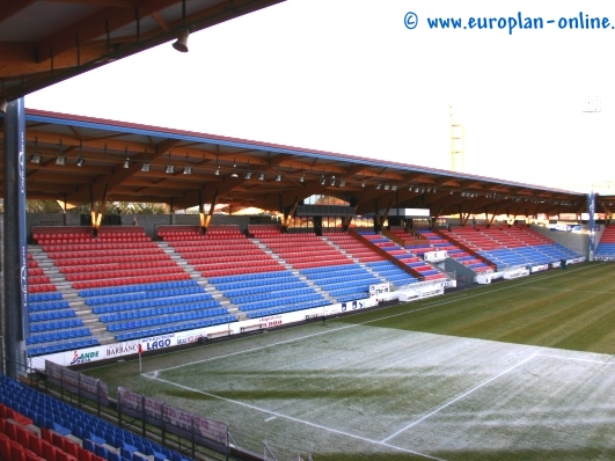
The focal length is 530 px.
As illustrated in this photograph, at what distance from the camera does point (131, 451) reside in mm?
9027

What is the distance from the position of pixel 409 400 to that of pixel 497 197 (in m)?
44.1

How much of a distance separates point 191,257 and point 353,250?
14.3 m

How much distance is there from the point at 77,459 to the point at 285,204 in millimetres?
28987

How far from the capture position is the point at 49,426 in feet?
32.7

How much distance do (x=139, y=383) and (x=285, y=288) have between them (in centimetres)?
1346

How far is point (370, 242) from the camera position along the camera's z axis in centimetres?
4140

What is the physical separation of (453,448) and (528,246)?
181 ft

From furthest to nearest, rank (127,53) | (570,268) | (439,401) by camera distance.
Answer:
(570,268) > (439,401) > (127,53)

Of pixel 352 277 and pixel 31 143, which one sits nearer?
pixel 31 143

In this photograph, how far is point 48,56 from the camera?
9.75 meters

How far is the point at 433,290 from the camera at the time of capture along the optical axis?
121 ft

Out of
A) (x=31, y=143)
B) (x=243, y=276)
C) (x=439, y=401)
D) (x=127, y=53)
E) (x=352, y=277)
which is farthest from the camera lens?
(x=352, y=277)

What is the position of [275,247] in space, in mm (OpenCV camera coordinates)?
(-2064, 1066, 33711)

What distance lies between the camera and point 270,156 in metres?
27.9

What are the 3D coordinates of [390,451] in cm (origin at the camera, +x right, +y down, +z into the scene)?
(179, 475, 1149)

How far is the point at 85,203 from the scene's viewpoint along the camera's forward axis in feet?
96.0

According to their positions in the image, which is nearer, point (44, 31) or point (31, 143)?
point (44, 31)

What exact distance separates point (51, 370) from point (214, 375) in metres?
4.90

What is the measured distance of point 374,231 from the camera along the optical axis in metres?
44.8

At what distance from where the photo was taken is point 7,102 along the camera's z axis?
13.6 metres

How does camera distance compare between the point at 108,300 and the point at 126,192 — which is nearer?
the point at 108,300

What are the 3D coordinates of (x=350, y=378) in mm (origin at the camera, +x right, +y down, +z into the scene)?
(1364, 4710, 16989)
